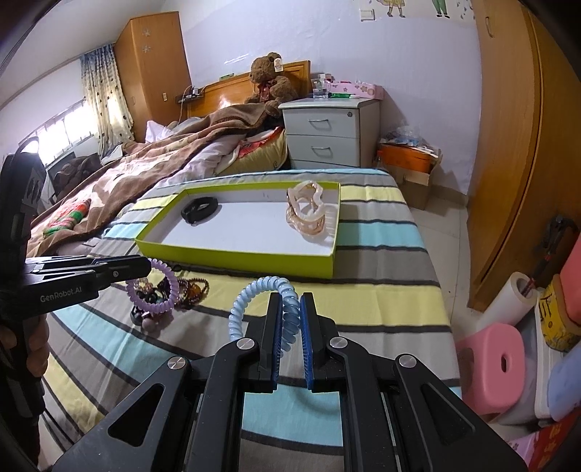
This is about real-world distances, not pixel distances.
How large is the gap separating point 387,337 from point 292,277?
11.1 cm

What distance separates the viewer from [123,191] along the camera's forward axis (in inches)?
26.45

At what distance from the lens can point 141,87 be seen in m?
1.398

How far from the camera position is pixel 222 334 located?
0.614 feet

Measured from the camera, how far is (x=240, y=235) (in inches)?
11.50

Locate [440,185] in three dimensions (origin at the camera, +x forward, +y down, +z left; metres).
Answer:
(1.126, -0.365, -0.945)

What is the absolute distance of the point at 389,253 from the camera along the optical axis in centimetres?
23.2

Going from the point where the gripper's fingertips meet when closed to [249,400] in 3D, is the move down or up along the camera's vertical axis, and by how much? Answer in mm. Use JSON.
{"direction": "down", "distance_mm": 83}

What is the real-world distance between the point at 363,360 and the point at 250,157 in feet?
3.351

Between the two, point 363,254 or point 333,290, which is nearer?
point 333,290

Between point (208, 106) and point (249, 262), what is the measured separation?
2.106m

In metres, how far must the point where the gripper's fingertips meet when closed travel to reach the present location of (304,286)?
0.088

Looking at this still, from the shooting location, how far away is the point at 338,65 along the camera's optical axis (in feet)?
3.359

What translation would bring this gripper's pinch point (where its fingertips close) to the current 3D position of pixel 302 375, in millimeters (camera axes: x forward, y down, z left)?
(21, 65, -9)

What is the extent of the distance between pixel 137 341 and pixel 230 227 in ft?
0.648

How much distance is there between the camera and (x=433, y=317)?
0.164 meters

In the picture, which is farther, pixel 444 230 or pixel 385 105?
pixel 385 105

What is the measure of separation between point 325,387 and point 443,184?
4.835 ft

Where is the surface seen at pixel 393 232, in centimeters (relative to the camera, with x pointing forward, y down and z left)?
(25.8, -1.5, -13.0)

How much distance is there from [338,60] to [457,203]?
115.8 centimetres

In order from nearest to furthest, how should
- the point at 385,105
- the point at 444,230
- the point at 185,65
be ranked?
1. the point at 444,230
2. the point at 385,105
3. the point at 185,65

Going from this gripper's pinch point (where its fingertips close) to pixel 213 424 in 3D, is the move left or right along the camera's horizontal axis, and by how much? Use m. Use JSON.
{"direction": "left", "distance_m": 0.020}

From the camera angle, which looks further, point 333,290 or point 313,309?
point 333,290

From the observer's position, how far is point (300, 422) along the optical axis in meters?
0.122

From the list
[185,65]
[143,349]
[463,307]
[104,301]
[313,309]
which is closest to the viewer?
[313,309]

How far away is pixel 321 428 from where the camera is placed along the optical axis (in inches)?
4.55

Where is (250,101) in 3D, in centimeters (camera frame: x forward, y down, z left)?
(113.6, -85.4, 23.2)
